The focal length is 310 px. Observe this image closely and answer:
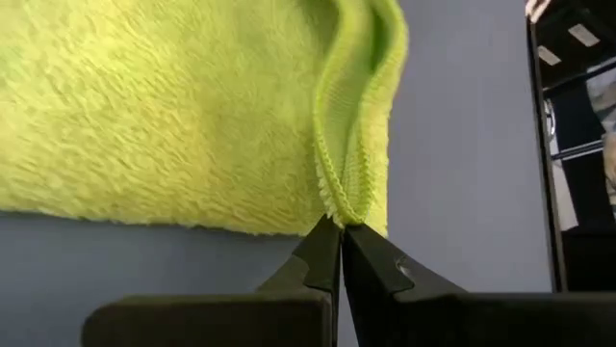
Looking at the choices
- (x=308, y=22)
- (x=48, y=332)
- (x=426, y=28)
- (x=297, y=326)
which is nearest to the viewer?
(x=297, y=326)

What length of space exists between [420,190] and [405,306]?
12.1cm

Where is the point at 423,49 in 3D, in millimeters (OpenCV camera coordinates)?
(73, -83, 202)

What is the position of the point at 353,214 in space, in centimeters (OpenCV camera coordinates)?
(1.4, 1.2, 9.9)

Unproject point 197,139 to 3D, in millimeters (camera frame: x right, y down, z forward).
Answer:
(-41, -13, 112)

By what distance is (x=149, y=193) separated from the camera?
101 millimetres

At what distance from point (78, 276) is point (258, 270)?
0.054m

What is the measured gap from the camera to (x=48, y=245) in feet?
0.291

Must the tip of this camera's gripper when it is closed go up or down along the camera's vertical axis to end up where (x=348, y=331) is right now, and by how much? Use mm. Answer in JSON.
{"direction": "down", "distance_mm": 43}

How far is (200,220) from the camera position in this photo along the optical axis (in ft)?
0.354

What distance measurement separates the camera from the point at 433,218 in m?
0.163

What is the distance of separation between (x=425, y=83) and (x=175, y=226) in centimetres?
16.4

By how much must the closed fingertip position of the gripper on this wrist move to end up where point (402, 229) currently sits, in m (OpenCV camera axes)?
(0.034, 0.007, 0.041)

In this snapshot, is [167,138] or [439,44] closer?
[167,138]

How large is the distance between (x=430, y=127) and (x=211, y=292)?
0.146 m

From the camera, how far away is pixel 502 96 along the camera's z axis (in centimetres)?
23.4

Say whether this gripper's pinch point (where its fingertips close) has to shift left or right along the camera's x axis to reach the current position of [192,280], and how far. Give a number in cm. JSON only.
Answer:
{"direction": "left", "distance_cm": 5.0}

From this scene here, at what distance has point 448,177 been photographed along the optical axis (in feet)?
0.582

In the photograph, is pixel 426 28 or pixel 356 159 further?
pixel 426 28

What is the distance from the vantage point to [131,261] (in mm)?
98

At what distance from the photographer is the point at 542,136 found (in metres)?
0.247

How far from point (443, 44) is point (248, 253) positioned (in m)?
0.194

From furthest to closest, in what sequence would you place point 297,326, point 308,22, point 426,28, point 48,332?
point 426,28, point 308,22, point 48,332, point 297,326

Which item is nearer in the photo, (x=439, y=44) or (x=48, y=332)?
(x=48, y=332)

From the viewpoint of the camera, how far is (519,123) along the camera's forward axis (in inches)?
9.24

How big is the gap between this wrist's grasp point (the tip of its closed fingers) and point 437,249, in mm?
74

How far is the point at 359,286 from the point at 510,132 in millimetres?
206
